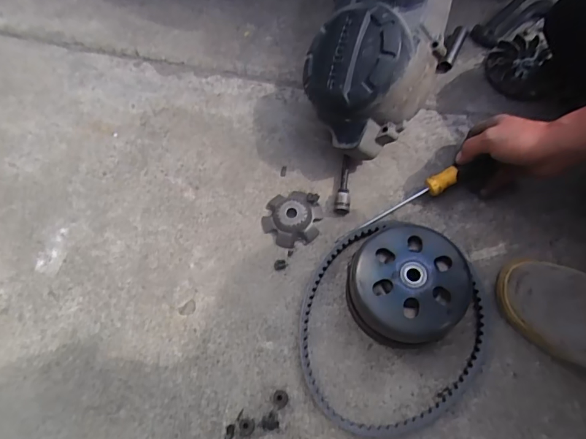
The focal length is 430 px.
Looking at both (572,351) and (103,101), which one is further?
(103,101)

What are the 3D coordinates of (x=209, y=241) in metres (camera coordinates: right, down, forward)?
(-0.114, 0.030, 0.589)

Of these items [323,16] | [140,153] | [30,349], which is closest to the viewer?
[30,349]

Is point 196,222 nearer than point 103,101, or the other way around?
point 196,222

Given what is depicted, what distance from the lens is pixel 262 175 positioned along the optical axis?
628mm

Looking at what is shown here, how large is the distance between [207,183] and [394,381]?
364mm

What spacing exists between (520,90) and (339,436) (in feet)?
1.78

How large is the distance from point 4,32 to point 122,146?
1.068 ft

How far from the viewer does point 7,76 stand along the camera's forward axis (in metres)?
0.71

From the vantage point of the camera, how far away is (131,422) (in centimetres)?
50.9

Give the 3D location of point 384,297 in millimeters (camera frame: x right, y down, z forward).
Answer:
(101, 87, 478)

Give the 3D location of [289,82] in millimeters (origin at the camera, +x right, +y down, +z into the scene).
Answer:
(-6, -216, 678)

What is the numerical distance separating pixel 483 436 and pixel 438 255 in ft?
0.68

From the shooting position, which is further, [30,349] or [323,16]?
[323,16]

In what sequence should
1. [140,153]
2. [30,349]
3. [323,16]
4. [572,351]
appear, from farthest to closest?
1. [323,16]
2. [140,153]
3. [30,349]
4. [572,351]

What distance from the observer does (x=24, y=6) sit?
0.76 m

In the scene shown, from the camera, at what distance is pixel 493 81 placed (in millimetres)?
647

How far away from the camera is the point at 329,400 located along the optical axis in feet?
1.66

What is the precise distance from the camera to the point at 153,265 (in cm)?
57.9

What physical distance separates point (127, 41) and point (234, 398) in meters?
0.59

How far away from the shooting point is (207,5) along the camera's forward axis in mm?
753

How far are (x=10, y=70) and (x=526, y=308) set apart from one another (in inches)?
33.27

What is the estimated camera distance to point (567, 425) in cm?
47.3
